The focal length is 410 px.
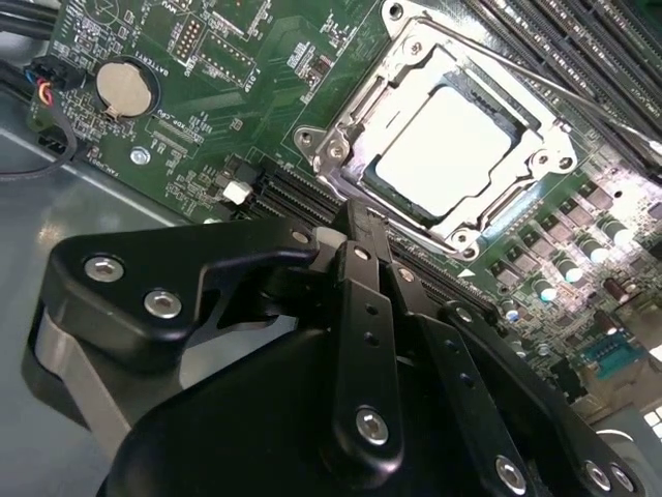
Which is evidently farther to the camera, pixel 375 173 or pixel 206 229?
pixel 375 173

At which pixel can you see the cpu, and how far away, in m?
(447, 148), 0.163 m

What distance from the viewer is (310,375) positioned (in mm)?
77

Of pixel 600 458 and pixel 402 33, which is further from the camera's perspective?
pixel 402 33

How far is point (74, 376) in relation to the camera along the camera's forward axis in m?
0.070

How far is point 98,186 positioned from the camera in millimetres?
173

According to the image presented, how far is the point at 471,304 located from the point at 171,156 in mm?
162

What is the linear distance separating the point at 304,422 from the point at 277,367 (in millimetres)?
12

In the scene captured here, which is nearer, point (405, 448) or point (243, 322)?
point (405, 448)

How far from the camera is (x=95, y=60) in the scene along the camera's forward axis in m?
0.154

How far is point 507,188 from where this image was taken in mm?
175

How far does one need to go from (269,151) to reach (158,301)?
4.45 inches

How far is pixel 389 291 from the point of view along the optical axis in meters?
0.118

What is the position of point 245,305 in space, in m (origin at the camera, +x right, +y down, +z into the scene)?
(-0.022, 0.015, 0.106)

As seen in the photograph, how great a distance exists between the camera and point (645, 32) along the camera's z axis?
14.5 centimetres

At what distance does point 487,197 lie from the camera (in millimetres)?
177

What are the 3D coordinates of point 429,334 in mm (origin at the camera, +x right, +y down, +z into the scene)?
(23, 20, 94)

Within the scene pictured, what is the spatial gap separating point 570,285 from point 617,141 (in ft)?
0.252
